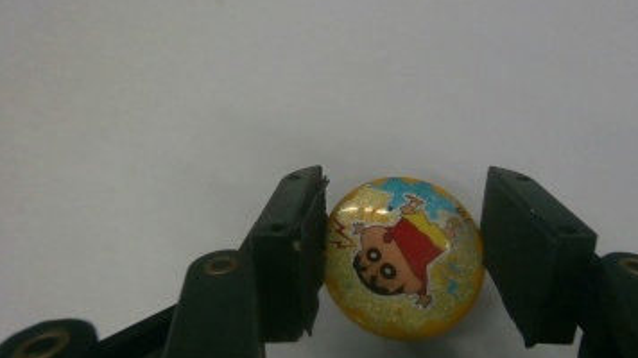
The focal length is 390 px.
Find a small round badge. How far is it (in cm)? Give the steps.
Position in the image: (404, 240)
Endpoints: (405, 178), (405, 339)
Apparent size = 339 - 178 = 161 px
Physical size ≈ 3.6 cm
Distance from the camera = focal length · physical size / apparent size = 390 · 3.6 / 161 = 8.7 cm
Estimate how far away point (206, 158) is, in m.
0.148
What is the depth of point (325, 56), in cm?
17.6
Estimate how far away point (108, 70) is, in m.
0.169
